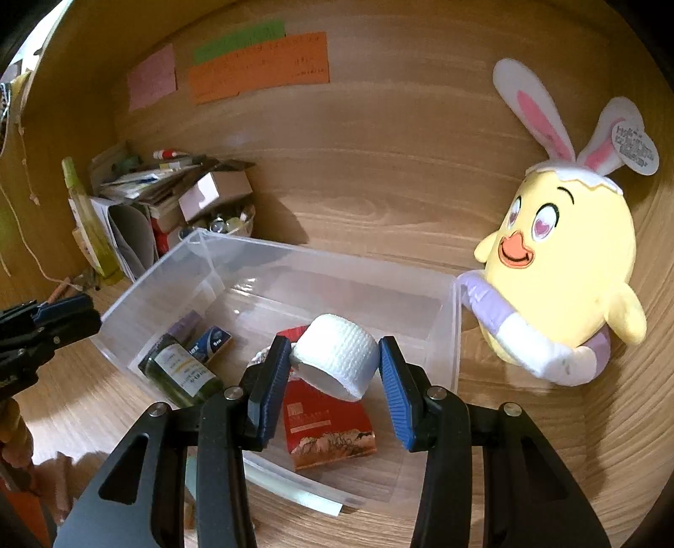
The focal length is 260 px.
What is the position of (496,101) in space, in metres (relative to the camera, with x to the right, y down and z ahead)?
(0.158, -0.173, 0.171)

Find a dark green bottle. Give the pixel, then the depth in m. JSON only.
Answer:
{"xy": [181, 375], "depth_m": 0.154}

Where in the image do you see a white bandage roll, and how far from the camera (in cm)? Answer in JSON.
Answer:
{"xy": [337, 358], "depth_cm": 10.2}

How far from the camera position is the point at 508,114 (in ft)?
0.57

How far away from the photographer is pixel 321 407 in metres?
0.16

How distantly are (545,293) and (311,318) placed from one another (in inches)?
8.11

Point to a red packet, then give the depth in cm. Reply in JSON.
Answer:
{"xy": [329, 426], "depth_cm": 14.6}

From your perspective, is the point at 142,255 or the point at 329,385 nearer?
the point at 329,385

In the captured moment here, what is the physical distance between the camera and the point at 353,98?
0.731 ft

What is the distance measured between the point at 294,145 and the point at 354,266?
0.18 meters

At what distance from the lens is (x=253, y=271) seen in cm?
25.3

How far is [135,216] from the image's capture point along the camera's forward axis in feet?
0.85

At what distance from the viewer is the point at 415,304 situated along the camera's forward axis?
0.21 m

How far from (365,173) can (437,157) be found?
8.4cm

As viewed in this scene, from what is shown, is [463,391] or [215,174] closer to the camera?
[463,391]

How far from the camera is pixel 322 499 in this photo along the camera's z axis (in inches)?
4.65

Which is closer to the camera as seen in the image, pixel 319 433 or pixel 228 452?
pixel 228 452

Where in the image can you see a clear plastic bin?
[447, 337]

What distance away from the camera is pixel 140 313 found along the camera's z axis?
7.47 inches

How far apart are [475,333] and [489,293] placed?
8.4cm

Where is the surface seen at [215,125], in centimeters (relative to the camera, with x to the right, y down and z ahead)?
(-16.0, -21.1, 28.5)
